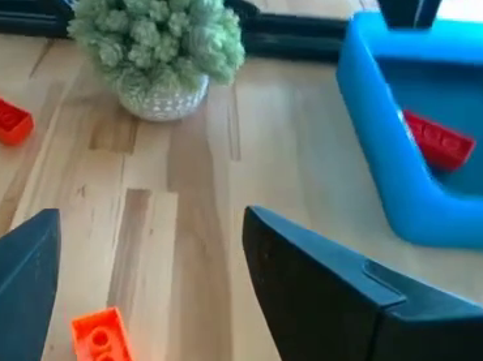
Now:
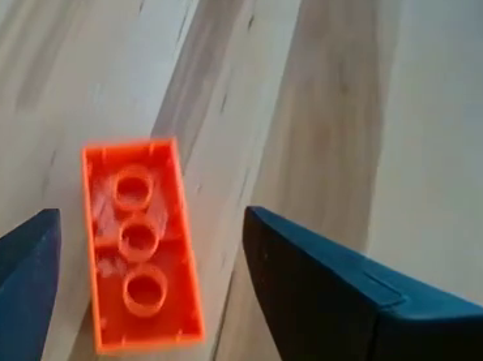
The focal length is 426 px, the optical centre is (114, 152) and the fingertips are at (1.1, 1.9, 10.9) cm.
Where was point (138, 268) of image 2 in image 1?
out of view
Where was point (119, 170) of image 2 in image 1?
[92, 330]
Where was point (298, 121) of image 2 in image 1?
[185, 285]
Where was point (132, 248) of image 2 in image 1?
out of view
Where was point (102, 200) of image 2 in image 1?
[85, 348]
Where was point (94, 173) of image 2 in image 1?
[79, 334]
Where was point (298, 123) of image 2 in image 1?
[185, 285]
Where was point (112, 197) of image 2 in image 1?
[90, 346]
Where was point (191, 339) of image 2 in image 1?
out of view
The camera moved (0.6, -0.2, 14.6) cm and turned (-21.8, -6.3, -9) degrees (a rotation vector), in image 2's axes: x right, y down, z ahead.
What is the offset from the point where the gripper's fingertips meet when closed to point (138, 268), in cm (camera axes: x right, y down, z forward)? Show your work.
Match in image 1: out of view, so can't triangulate
Depth by eye: about 13.0 cm
Right of the camera = (x - centre x) * depth / focal length = (138 - 114) * 13.0 / 426 = 0.7 cm
Down from the camera = (y - centre y) * depth / focal length = (268 - 152) * 13.0 / 426 = 3.5 cm
From the fingertips = (right, down, depth) - fingertips = (0.7, 3.5, 13.0) - (1.1, 1.9, 10.9) = (-0.4, 1.6, 2.1) cm
Between the fingers? no
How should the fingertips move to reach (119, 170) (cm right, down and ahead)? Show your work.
Match in image 1: (92, 330)
Lens distortion: small, but the shift is too small to rely on once the turn is undone
Depth by eye: about 14.5 cm
Right of the camera = (x - centre x) * depth / focal length = (119 - 114) * 14.5 / 426 = 0.2 cm
Down from the camera = (y - centre y) * depth / focal length = (170 - 152) * 14.5 / 426 = 0.6 cm
From the fingertips = (right, down, depth) - fingertips = (0.2, 0.6, 14.5) - (1.1, 1.9, 10.9) = (-0.9, -1.3, 3.6) cm
Between the fingers? no
